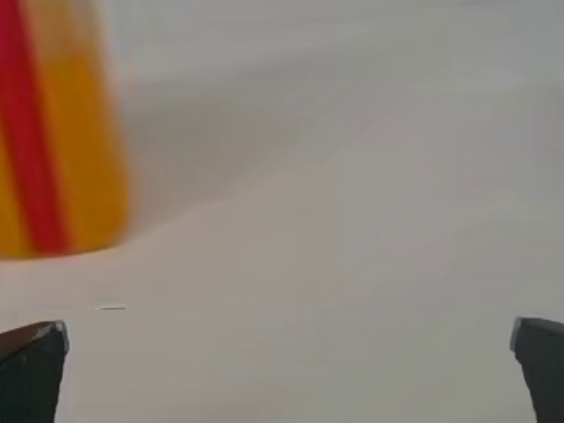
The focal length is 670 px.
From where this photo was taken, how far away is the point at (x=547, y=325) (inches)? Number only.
3.9

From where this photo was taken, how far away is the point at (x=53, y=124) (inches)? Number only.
6.3

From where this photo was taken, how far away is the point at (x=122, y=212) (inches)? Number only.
7.4

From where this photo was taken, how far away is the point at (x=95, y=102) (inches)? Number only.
6.6

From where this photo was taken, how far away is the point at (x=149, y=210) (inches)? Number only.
7.7

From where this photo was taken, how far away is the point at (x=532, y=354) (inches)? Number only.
3.9

